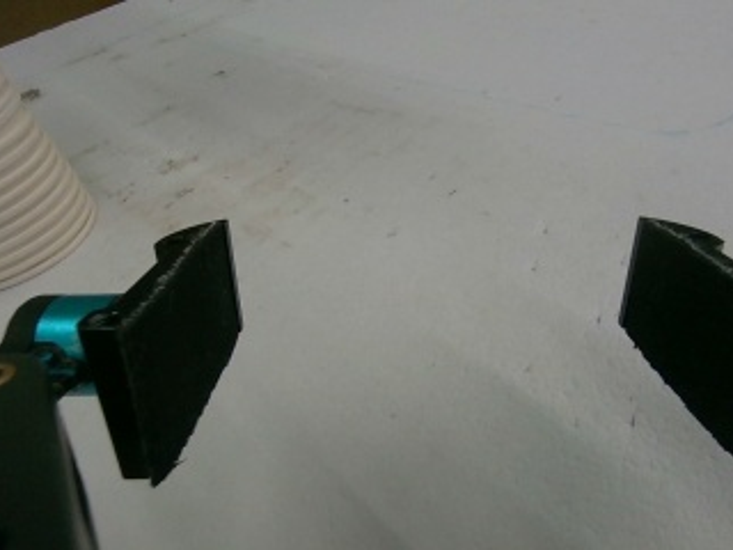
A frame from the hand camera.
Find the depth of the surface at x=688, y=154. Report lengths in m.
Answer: 0.191
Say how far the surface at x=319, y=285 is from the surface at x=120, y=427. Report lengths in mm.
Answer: 109
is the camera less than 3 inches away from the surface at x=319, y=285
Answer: no
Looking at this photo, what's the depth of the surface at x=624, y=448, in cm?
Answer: 11.7
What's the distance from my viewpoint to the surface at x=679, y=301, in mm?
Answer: 83
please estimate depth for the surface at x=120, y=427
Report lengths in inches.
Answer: 2.8
